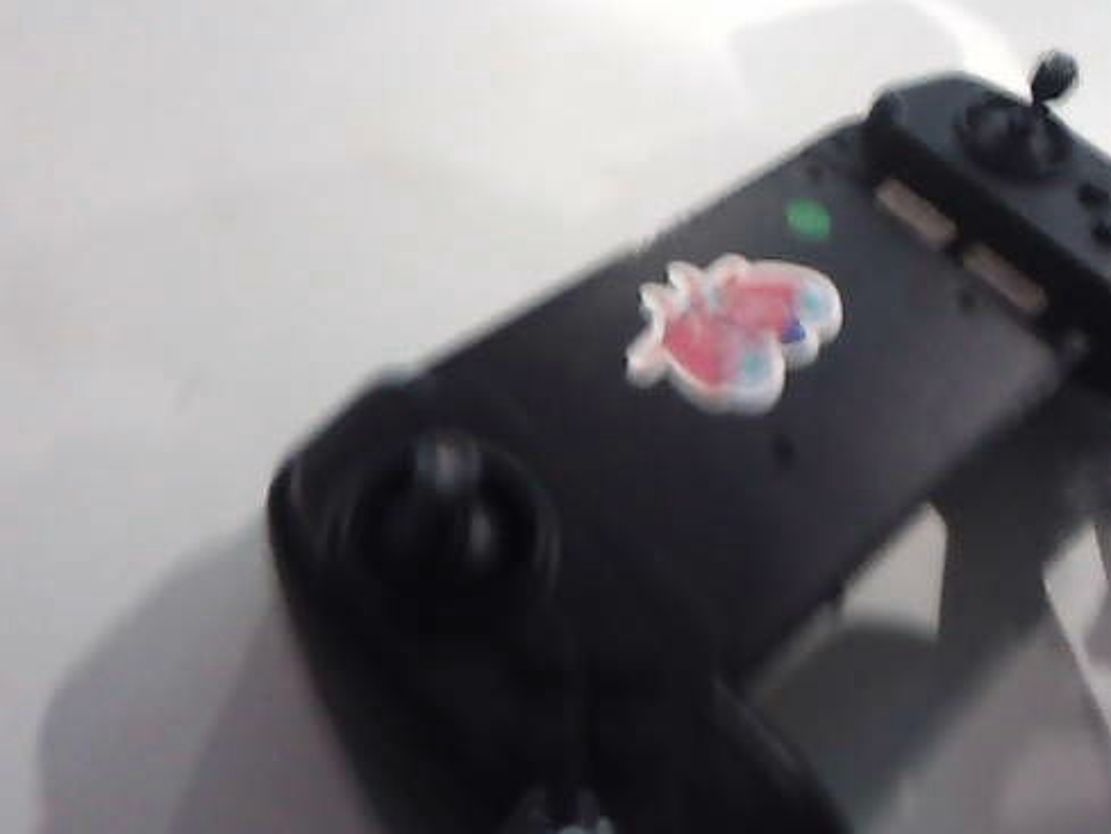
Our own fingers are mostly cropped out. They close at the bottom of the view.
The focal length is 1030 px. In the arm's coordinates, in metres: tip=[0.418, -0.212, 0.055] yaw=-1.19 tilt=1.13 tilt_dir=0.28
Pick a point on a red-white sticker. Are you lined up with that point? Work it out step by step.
Red-white sticker: at (739, 326)
Where the gripper would land if lowered straight down: below the picture
Gap right in the picture ~ 0.036 m
Gap up in the picture ~ 0.113 m
Picture right, in the arm's axes = (cos(yaw), sin(yaw)) = (cos(-1.19), sin(-1.19)) = (0.372, -0.928)
Picture up, in the arm's axes = (-sin(yaw), cos(yaw)) = (0.928, 0.372)
Move = gap right * picture right + gap up * picture up = 0.036 * (0.372, -0.928) + 0.113 * (0.928, 0.372) = (0.118, 0.009) m
New position = tip + move = (0.418, -0.212) + (0.118, 0.009) = (0.536, -0.203) m
Length of the move = sqrt(0.118**2 + 0.009**2) = 0.118 m
Lined up (within 0.02 m)? 0.118 >= 0.02, so no
